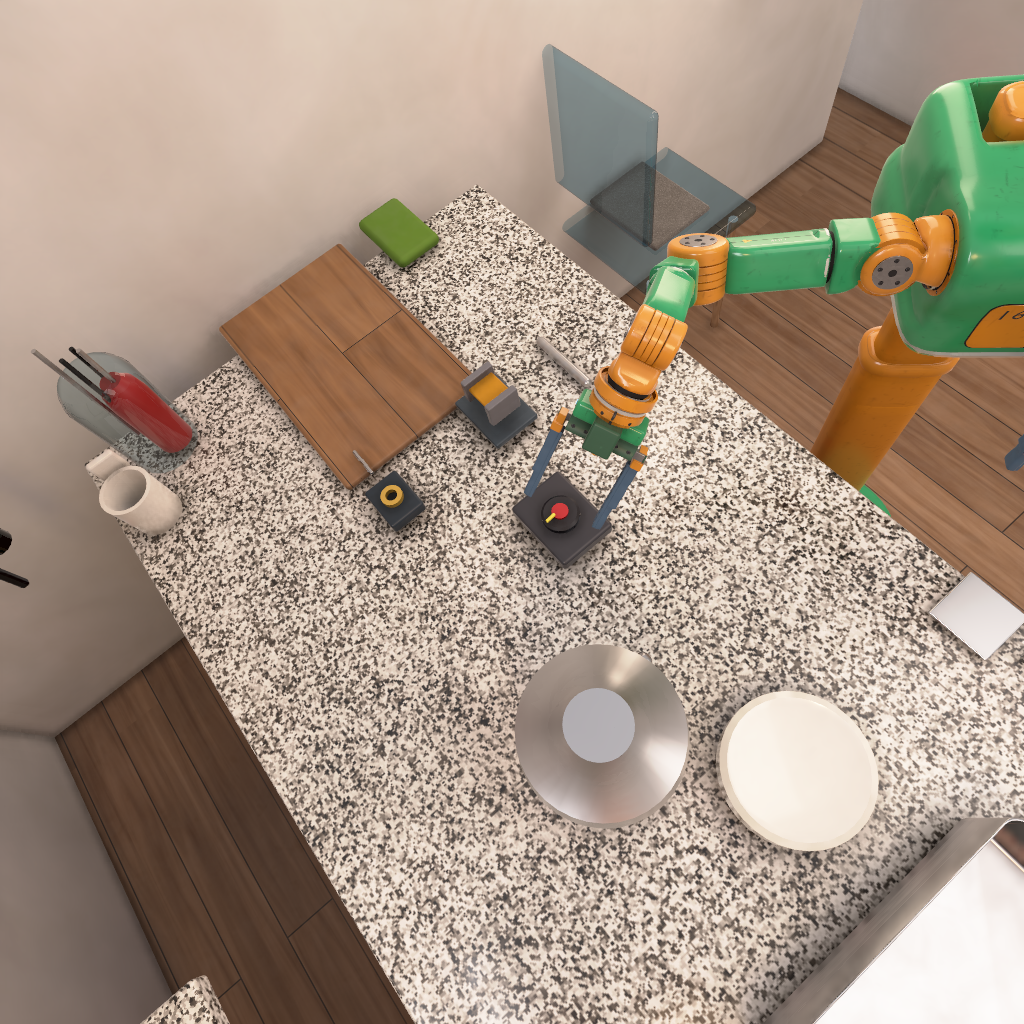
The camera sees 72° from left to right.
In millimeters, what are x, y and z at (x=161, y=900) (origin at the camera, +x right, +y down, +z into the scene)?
(-917, 1017, 1832)

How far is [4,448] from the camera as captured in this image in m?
1.327

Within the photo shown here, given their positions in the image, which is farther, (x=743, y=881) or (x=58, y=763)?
(x=58, y=763)

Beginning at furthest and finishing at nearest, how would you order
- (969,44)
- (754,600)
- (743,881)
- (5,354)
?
1. (969,44)
2. (5,354)
3. (754,600)
4. (743,881)

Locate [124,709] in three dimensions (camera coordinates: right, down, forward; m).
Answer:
(-1.140, 0.581, 2.059)

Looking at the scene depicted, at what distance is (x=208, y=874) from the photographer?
6.038 feet

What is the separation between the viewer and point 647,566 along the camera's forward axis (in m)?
1.068

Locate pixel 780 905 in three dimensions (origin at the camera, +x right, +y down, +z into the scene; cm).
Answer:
(33.3, 48.9, 86.9)

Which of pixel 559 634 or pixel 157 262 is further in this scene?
pixel 157 262

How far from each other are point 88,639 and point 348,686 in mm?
1182

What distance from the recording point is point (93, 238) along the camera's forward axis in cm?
117.0

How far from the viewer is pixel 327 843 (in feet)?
3.201

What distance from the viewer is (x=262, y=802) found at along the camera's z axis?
74.57 inches

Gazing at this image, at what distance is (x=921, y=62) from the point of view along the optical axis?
7.669ft

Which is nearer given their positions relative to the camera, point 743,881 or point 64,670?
point 743,881

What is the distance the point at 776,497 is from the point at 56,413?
1322mm

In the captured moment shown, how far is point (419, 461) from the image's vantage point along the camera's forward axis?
1201 mm

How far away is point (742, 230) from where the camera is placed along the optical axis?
243.3cm

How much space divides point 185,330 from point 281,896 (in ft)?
4.611

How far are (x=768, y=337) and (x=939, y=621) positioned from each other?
58.36 inches

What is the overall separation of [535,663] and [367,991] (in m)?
1.194

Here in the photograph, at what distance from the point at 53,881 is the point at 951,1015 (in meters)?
1.836

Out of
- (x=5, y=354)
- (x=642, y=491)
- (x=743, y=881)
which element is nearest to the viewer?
(x=743, y=881)
